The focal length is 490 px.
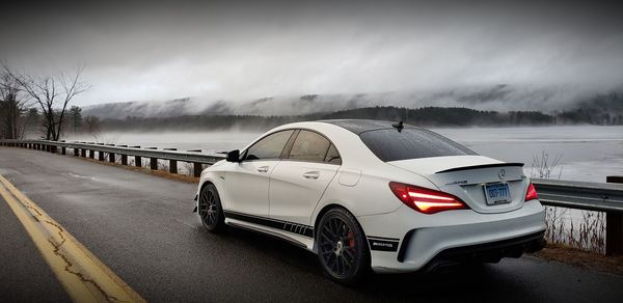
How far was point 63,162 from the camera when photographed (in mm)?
20594

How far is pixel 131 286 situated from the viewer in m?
4.04

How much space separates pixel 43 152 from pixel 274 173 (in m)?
31.0

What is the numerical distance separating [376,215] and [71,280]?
8.81 ft

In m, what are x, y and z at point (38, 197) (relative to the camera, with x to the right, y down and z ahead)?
(-5.27, 0.89, 9.45)

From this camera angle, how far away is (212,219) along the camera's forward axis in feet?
20.5

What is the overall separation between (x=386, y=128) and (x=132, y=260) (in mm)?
2851

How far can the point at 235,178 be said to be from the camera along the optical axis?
5770mm

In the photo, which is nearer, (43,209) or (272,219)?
(272,219)

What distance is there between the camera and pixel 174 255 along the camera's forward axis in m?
5.12

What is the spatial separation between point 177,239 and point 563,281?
13.7 feet

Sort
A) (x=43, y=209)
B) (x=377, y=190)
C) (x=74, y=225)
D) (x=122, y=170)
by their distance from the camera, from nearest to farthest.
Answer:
1. (x=377, y=190)
2. (x=74, y=225)
3. (x=43, y=209)
4. (x=122, y=170)

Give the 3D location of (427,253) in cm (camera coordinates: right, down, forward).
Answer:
(85, 75, 359)

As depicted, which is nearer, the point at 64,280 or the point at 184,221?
the point at 64,280

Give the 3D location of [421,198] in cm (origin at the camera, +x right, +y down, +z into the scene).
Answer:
(82, 35, 365)

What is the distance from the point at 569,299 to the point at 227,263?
3039mm

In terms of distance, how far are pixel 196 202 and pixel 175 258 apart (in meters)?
1.77

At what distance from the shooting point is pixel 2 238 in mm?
5879

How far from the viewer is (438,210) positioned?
143 inches

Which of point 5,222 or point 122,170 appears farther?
point 122,170

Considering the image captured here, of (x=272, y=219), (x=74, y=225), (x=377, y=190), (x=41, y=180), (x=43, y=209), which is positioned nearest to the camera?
(x=377, y=190)

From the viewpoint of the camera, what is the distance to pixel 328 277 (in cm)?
432

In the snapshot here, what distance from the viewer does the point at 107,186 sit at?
37.8 ft
